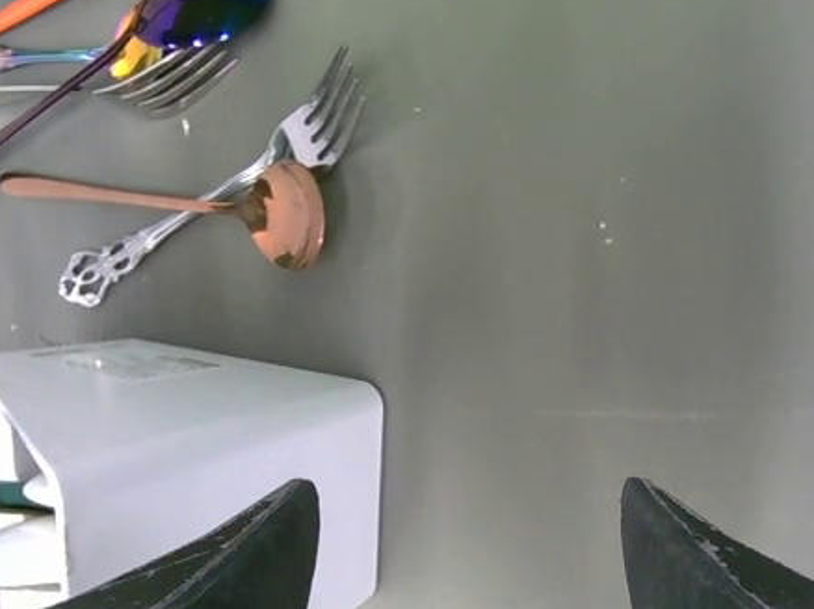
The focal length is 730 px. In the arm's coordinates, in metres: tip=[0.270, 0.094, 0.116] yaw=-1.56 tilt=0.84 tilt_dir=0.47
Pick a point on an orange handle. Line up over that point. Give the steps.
Orange handle: pixel (41, 0)
Spot straight below the gripper: (610, 415)
Gap right in the picture ≈ -0.251 m
Gap up in the picture ≈ 0.162 m
Picture right, in the arm's axes = (cos(yaw), sin(yaw)) = (cos(-1.56), sin(-1.56)) = (0.011, -1.000)
Picture up, in the arm's axes = (-sin(yaw), cos(yaw)) = (1.000, 0.011)
Move = gap right × picture right + gap up × picture up = -0.251 × (0.011, -1.000) + 0.162 × (1.000, 0.011) = (0.159, 0.253) m
New position = tip + move = (0.270, 0.094) + (0.159, 0.253) = (0.429, 0.347) m
Distance to move = √(0.159² + 0.253²) = 0.299 m
Lined up before the move (within 0.02 m)? 0.299 ≥ 0.02, so no
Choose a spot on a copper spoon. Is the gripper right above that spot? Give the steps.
Copper spoon: pixel (274, 210)
Spot straight below the gripper: (610, 415)
Gap right in the picture ≈ -0.119 m
Gap up in the picture ≈ 0.068 m
Picture right, in the arm's axes = (cos(yaw), sin(yaw)) = (cos(-1.56), sin(-1.56)) = (0.011, -1.000)
Picture up, in the arm's axes = (-sin(yaw), cos(yaw)) = (1.000, 0.011)
Move = gap right × picture right + gap up × picture up = -0.119 × (0.011, -1.000) + 0.068 × (1.000, 0.011) = (0.067, 0.120) m
New position = tip + move = (0.270, 0.094) + (0.067, 0.120) = (0.337, 0.214) m
Distance to move = √(0.067² + 0.120²) = 0.137 m
Lined up (within 0.02 m)? 0.137 ≥ 0.02, so no
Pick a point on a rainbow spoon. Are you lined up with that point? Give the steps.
Rainbow spoon: pixel (199, 8)
Spot straight below the gripper: (610, 415)
Gap right in the picture ≈ -0.155 m
Gap up in the picture ≈ 0.144 m
Picture right, in the arm's axes = (cos(yaw), sin(yaw)) = (cos(-1.56), sin(-1.56)) = (0.011, -1.000)
Picture up, in the arm's axes = (-sin(yaw), cos(yaw)) = (1.000, 0.011)
Move = gap right × picture right + gap up × picture up = -0.155 × (0.011, -1.000) + 0.144 × (1.000, 0.011) = (0.142, 0.157) m
New position = tip + move = (0.270, 0.094) + (0.142, 0.157) = (0.412, 0.251) m
Distance to move = √(0.142² + 0.157²) = 0.212 m
Lined up (within 0.02 m)? 0.212 ≥ 0.02, so no
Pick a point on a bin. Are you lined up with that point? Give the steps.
Bin: pixel (210, 437)
Spot straight below the gripper: (610, 415)
Gap right in the picture ≈ -0.091 m
Gap up in the picture ≈ -0.001 m
Picture right, in the arm's axes = (cos(yaw), sin(yaw)) = (cos(-1.56), sin(-1.56)) = (0.011, -1.000)
Picture up, in the arm's axes = (-sin(yaw), cos(yaw)) = (1.000, 0.011)
Move = gap right × picture right + gap up × picture up = -0.091 × (0.011, -1.000) + (-0.001) × (1.000, 0.011) = (-0.002, 0.091) m
New position = tip + move = (0.270, 0.094) + (-0.002, 0.091) = (0.268, 0.185) m
Distance to move = √((-0.002)² + 0.091²) = 0.091 m
Lined up (within 0.02 m)? 0.091 ≥ 0.02, so no
